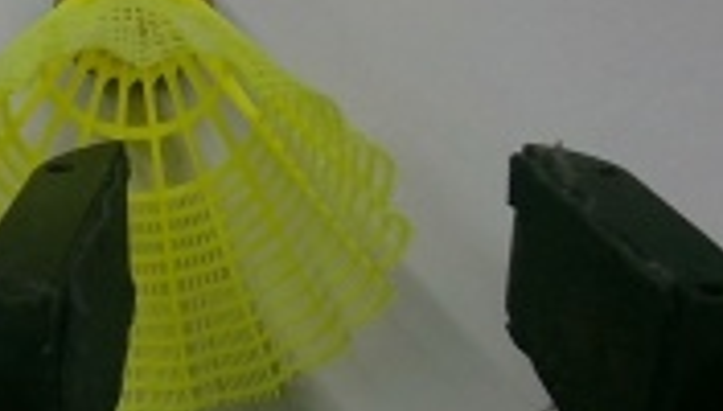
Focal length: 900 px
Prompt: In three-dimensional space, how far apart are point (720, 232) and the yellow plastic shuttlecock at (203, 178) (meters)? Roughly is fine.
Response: 0.09 meters or so.

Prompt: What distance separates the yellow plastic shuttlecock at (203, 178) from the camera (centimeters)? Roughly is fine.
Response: Estimated at 14 centimeters.

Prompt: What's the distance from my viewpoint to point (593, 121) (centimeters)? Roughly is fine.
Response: Roughly 17 centimeters.

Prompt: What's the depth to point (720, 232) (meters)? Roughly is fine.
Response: It's 0.17 meters away.

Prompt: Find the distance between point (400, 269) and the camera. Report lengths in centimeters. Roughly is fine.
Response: About 15 centimeters.

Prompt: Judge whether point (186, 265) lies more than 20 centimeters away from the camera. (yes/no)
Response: no

